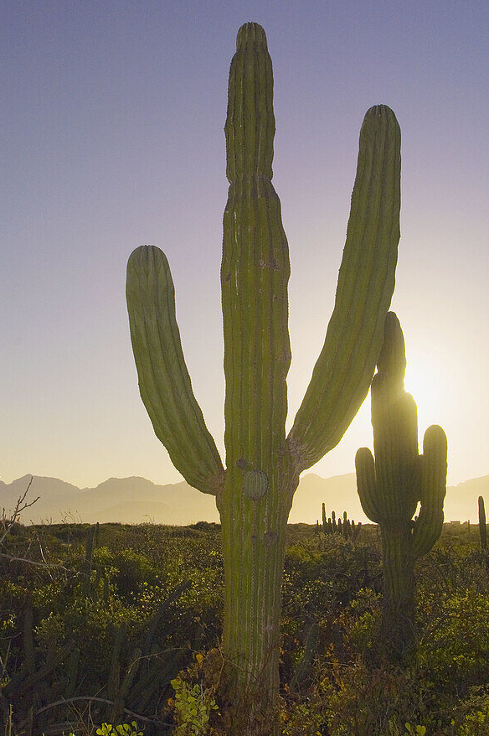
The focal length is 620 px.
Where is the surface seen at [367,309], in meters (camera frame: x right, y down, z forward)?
(1.06, -0.51, 5.35)

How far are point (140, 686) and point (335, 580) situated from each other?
206 inches

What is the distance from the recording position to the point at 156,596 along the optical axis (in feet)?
29.2

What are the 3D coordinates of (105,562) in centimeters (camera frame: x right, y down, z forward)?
(-231, 324, 1051)

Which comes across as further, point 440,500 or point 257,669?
point 440,500

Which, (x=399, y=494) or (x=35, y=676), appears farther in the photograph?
(x=399, y=494)

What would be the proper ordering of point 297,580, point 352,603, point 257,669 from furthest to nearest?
point 297,580, point 352,603, point 257,669

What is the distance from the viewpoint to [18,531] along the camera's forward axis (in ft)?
67.4

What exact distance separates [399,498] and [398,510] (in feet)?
0.54

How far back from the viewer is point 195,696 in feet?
14.6

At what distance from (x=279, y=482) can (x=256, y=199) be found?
2.36 m

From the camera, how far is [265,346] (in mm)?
5062

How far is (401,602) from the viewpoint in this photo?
8.11m

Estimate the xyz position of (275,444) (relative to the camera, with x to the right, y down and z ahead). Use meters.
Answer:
(0.25, 0.62, 5.07)

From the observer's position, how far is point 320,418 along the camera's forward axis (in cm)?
520

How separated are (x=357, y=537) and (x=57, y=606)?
1369cm

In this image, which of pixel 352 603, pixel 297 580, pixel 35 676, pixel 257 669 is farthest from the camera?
pixel 297 580

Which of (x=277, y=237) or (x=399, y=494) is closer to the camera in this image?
(x=277, y=237)

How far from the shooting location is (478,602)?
6782 millimetres

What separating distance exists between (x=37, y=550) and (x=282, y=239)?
9477 mm

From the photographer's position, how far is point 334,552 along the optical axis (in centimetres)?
1439

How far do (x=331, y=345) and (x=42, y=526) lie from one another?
746 inches

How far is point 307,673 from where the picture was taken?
21.0 feet
